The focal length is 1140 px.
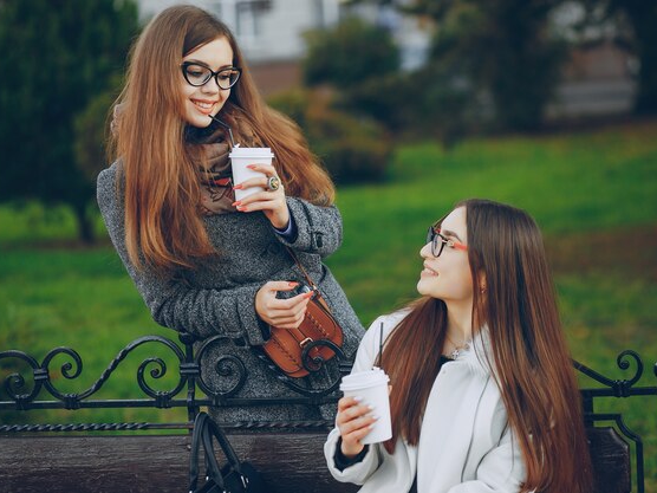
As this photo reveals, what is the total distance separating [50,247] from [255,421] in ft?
31.8

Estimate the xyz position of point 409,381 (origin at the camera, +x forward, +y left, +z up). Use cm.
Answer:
(320, -23, -38)

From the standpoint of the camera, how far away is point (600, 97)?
80.6 ft

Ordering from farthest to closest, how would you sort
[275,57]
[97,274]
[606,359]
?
1. [275,57]
2. [97,274]
3. [606,359]

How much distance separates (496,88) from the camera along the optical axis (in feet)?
66.2

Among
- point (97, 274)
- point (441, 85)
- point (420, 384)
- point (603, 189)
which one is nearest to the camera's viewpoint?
point (420, 384)

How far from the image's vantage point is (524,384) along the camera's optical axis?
3.05m

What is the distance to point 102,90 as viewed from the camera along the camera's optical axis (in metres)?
12.5

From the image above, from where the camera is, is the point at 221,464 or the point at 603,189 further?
the point at 603,189

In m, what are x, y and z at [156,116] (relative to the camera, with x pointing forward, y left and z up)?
(3.46, 0.52, 0.40)

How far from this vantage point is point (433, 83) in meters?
20.2

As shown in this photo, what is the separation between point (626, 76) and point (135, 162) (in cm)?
2298

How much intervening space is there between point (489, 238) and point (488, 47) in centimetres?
1694

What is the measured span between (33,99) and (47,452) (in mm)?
9220

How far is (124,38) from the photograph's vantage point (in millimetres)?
12591

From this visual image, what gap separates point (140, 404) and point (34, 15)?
9.66 m

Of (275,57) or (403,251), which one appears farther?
(275,57)

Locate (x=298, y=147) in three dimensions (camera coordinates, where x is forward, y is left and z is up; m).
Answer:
(3.66, 0.10, 0.32)

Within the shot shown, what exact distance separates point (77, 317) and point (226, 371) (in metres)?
5.72

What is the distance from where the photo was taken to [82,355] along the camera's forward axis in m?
7.75

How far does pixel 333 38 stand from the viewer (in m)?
22.4

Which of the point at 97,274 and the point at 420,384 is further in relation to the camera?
the point at 97,274

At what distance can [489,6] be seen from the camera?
564 inches
